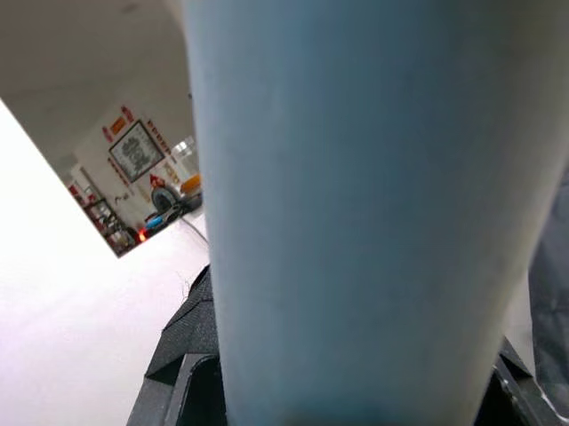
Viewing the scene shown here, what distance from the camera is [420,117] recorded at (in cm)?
4.1

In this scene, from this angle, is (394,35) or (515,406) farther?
(515,406)

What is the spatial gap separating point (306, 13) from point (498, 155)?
0.029 meters

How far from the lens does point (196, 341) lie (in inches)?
2.56

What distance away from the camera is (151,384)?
2.41 inches

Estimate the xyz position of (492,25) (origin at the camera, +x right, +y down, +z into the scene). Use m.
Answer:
(0.024, -0.021, 0.041)

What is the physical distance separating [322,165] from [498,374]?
53 millimetres

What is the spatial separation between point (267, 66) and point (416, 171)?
22 mm

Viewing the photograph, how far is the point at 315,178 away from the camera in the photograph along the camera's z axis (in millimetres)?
44

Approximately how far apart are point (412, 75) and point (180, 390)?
0.190 feet

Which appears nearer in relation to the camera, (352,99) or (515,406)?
(352,99)

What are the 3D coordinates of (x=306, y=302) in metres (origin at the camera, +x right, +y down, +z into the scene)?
(0.003, 0.014, 0.052)

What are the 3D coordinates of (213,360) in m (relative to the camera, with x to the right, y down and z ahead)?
(-0.012, 0.027, 0.062)

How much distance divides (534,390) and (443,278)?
1.32 inches

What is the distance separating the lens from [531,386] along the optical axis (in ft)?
0.209

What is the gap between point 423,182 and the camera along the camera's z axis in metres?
0.044

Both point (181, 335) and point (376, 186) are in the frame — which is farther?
point (181, 335)

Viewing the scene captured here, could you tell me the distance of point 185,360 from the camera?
0.205ft

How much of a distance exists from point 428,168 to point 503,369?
45 millimetres

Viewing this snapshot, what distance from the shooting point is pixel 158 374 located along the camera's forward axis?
6.2cm

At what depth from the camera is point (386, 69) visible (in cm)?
4.0
